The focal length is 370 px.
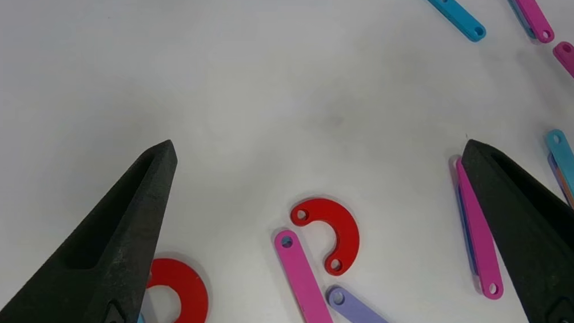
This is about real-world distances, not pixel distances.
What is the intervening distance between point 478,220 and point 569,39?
25.4 cm

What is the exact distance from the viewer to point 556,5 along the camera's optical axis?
0.419 m

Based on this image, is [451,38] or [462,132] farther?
[451,38]

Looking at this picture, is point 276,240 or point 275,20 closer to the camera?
point 276,240

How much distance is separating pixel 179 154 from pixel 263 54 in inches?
4.75

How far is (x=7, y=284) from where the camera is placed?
27.0 cm

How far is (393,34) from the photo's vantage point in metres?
0.374

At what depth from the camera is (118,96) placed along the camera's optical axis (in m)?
0.315

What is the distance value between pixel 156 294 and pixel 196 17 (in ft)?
0.802

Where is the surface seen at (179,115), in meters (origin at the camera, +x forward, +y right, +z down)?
(0.320, -0.093, -0.040)

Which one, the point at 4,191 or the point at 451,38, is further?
the point at 451,38

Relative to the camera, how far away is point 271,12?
0.358 m

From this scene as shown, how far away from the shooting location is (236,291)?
0.294 metres

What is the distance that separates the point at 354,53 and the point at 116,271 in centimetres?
32.7

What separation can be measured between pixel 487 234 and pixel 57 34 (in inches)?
16.53

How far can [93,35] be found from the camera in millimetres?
325

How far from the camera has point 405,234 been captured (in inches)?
12.90

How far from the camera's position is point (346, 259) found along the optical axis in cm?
30.9

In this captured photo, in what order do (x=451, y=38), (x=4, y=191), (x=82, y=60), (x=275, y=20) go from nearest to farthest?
(x=4, y=191) → (x=82, y=60) → (x=275, y=20) → (x=451, y=38)

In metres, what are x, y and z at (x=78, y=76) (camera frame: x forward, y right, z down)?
(0.314, -0.177, -0.072)

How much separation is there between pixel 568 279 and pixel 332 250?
0.244 meters

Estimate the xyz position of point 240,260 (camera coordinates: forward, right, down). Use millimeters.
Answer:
(300, -37, 81)

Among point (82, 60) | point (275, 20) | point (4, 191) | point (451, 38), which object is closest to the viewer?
point (4, 191)
